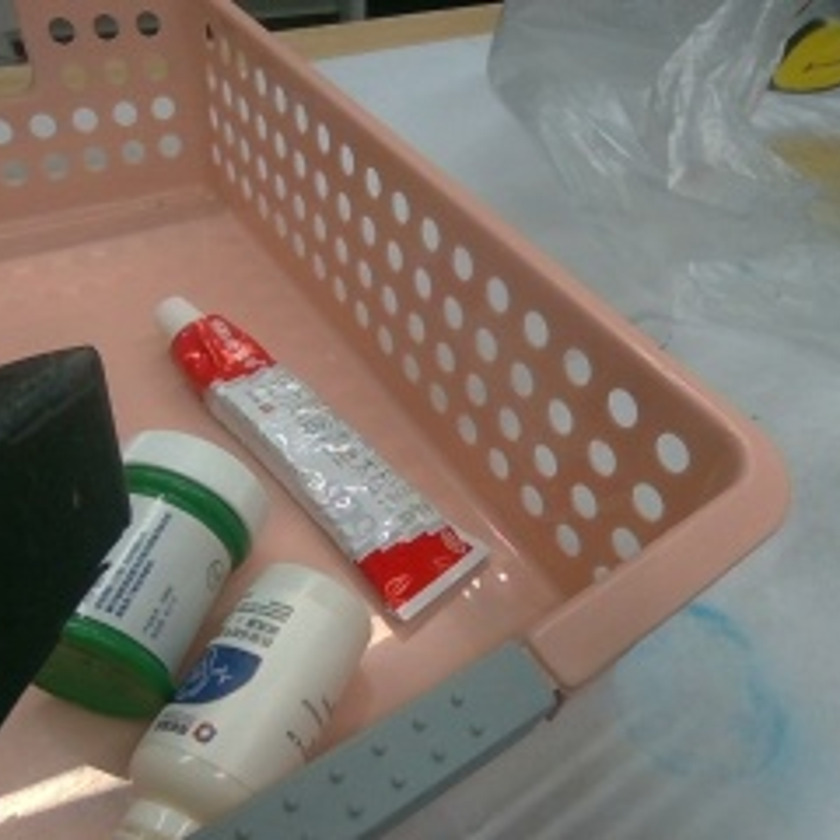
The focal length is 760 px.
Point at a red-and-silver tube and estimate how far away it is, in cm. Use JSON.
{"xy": [316, 456], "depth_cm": 21.7}
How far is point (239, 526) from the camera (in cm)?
18.2
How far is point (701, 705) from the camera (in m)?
0.19
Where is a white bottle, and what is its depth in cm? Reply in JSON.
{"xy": [253, 691], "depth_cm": 14.9}
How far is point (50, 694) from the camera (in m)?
0.17
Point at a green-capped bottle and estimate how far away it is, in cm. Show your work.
Pixel: (148, 579)
Opposite edges: (102, 716), (210, 443)
Apparent size = √((210 - 102)² + (716 - 443)²) = 294 px
Actual size ≈ 6.5 cm
Distance from the camera = focal length × actual size / apparent size = 760 × 6.5 / 294 = 16.8 cm
